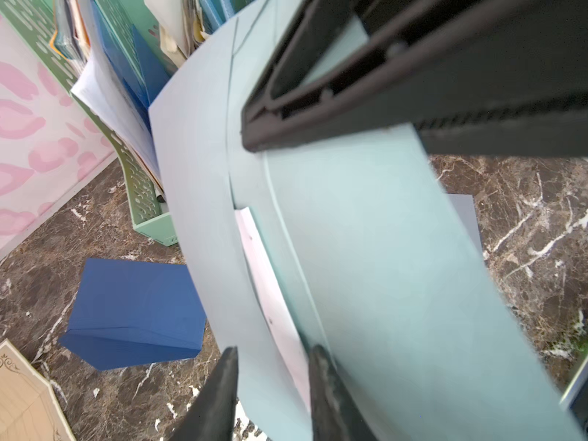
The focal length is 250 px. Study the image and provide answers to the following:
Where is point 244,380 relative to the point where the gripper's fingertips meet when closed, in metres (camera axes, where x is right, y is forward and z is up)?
(-0.022, 0.049, -0.038)

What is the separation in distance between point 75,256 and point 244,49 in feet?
1.537

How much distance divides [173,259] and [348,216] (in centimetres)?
38.1

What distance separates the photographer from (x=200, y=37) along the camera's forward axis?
0.202m

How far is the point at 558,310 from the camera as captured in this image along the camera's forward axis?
359 millimetres

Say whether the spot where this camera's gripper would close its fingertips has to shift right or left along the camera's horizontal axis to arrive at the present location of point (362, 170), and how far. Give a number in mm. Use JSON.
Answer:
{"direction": "right", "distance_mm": 27}

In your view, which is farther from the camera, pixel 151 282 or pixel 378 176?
pixel 151 282

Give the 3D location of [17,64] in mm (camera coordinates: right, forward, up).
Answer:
(-362, 291, 193)

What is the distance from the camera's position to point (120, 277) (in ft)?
1.227

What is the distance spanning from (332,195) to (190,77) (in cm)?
10.4

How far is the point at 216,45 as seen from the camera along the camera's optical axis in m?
0.112

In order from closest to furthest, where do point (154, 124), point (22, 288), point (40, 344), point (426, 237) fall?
point (426, 237), point (154, 124), point (40, 344), point (22, 288)

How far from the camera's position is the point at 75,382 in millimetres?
331

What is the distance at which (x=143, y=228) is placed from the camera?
315 mm

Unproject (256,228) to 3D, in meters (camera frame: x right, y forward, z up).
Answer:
(-0.015, 0.096, -0.003)

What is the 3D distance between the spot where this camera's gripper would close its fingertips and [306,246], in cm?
4.5

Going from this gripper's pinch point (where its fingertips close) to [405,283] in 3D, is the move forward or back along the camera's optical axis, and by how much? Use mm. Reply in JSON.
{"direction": "back", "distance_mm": 27}

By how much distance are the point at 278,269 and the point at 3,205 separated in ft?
1.797

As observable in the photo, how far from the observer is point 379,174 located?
67 millimetres

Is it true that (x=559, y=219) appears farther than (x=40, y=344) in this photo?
Yes

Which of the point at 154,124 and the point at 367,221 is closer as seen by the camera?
the point at 367,221

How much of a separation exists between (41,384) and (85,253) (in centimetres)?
18.4

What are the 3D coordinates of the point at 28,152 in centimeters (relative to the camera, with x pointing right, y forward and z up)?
(-41.9, 35.2, 10.0)

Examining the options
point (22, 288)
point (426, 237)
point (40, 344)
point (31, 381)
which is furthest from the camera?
point (22, 288)

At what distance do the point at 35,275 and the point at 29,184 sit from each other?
0.475 feet

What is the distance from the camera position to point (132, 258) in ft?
1.263

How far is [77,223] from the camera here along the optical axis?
405 mm
